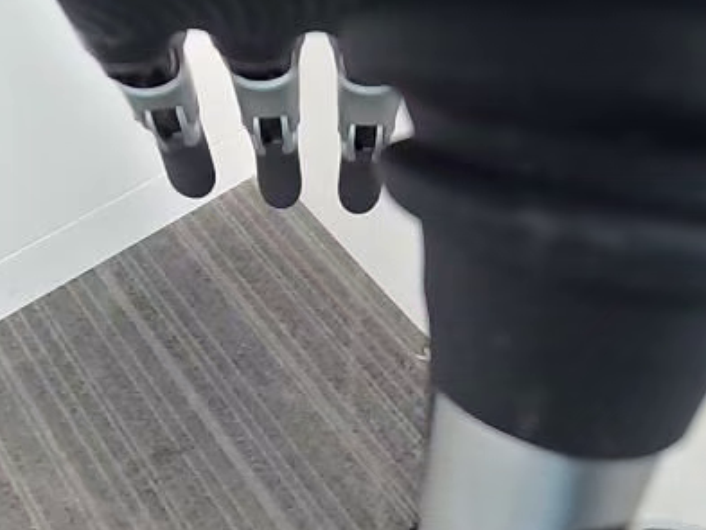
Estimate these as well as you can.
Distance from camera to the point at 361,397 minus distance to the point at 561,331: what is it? about 56.3 cm
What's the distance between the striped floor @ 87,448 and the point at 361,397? about 30.4 cm
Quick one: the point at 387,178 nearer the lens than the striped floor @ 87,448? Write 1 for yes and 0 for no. 1
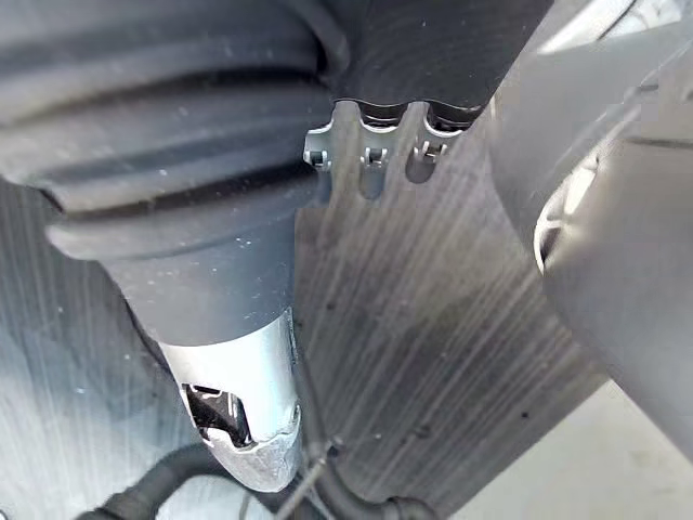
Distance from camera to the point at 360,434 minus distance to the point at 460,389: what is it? about 14.1 cm
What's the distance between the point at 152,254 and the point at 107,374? about 124.2 cm
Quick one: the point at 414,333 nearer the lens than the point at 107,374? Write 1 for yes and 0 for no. 1
